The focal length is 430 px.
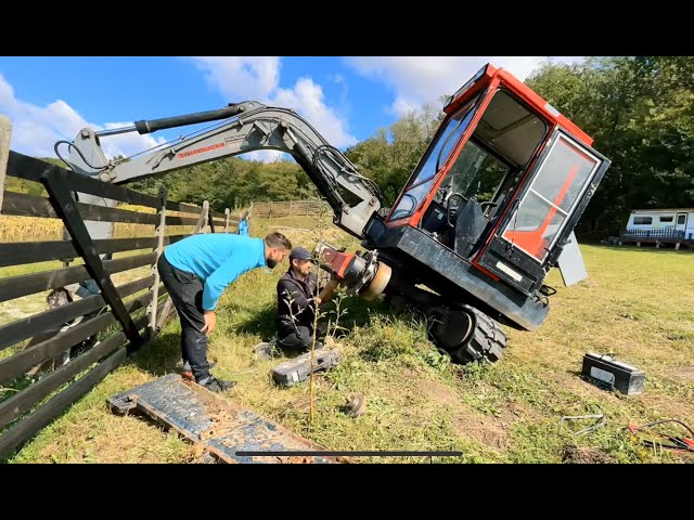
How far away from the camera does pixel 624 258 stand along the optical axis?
732 inches

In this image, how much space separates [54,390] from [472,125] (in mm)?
4520

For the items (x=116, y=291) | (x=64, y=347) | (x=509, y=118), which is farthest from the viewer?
(x=509, y=118)

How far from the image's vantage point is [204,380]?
3.80 m

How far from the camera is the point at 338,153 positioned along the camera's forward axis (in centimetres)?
614

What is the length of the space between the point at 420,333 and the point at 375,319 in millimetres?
542

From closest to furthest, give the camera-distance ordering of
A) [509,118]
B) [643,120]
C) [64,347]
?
[64,347] < [509,118] < [643,120]

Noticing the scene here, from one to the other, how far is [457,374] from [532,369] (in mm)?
942

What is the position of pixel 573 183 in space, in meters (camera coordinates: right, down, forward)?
(2.49, -0.84, 4.79)

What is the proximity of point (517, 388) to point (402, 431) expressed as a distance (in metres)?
1.61

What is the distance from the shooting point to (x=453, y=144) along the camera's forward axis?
5.00 meters

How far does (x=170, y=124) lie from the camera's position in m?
5.56

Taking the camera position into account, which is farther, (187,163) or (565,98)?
(565,98)

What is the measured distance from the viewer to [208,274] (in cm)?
396

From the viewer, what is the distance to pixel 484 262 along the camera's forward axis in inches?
183

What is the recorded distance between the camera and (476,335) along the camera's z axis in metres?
4.59

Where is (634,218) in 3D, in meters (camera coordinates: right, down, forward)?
(20.10, -2.92, 30.36)

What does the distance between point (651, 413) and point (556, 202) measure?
7.37 feet

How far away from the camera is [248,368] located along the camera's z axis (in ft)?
14.4

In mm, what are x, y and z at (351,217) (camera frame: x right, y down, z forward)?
(69, -603, 6121)

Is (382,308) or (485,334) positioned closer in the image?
(485,334)

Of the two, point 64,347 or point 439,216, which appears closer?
point 64,347

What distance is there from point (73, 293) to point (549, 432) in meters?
4.96
